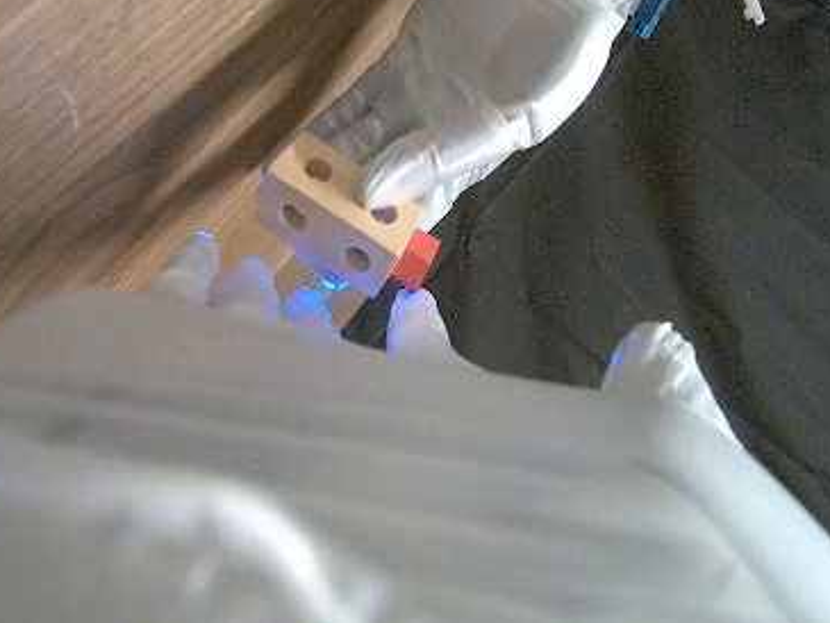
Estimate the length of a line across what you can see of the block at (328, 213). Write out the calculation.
True size ≈ 6.0 cm
Edge pixels: (266, 171), (398, 260)
Size in the image = √((398 − 266)² + (260 − 171)²) = 159 px
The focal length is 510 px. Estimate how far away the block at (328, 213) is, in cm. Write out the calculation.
Depth = focal length × true size / size in the image = 510 × 6.0 / 159 = 19.2 cm
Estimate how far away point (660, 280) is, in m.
0.778
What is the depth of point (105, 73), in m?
0.192
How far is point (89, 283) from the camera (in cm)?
25.4
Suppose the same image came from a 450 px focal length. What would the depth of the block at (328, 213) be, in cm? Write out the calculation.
Depth = focal length × true size / size in the image = 450 × 6.0 / 159 = 17.0 cm
